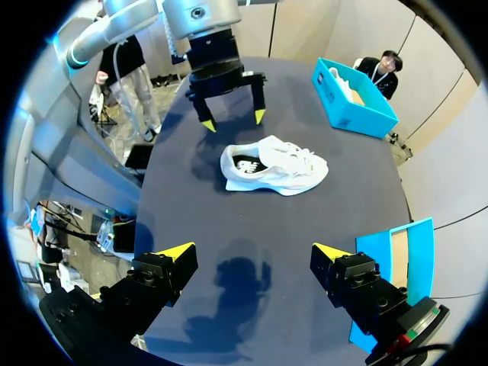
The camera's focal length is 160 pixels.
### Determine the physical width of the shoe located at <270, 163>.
I'd say 12.4 cm.

